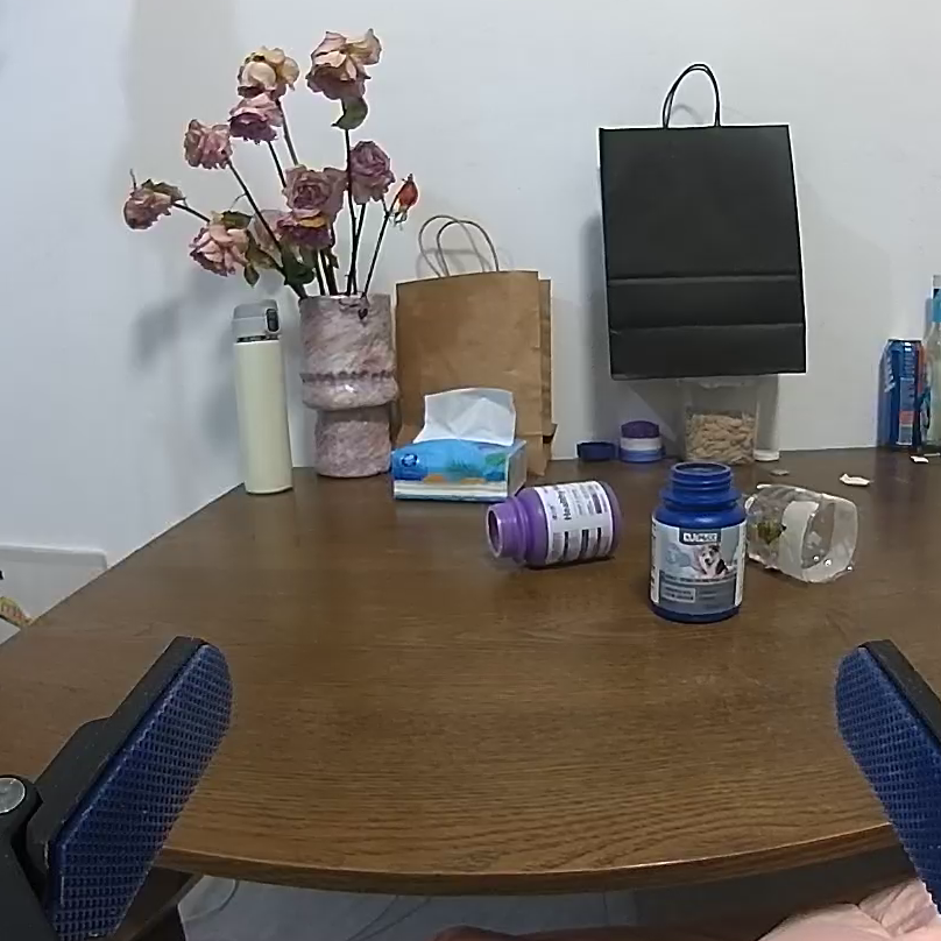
wondering how long the dark blue jar located at (697, 542) is
In meters, please. Answer: 0.105 m
For a 0.05 m opening, is the dark blue jar located at (697, 542) narrow enough? Yes or no? Answer: no
depth check: the tissue box located at (458, 458) vs the dark blue jar located at (697, 542), which is farther Answer: the tissue box
dist the brown wooden table located at (421, 697) to the tissue box located at (458, 458)? In meters, please. Answer: 0.423 m
From where this photo was taken, how far away is the purple bottle located at (554, 524)? In meters, please. Answer: 0.548 m
